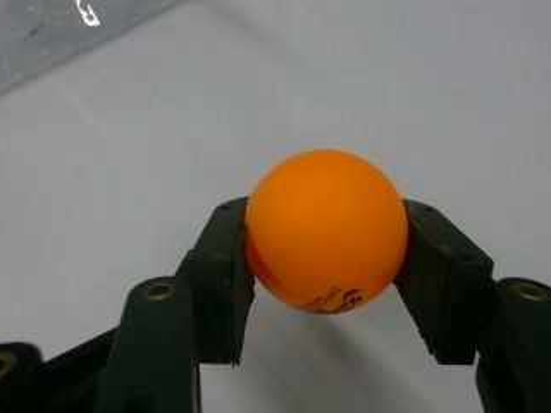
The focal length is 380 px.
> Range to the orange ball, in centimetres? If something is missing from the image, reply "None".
7.1 cm
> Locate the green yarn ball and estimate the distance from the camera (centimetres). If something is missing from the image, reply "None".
None
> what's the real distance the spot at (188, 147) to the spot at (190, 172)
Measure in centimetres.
1.5 cm
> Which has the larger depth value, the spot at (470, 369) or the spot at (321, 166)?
The spot at (470, 369)
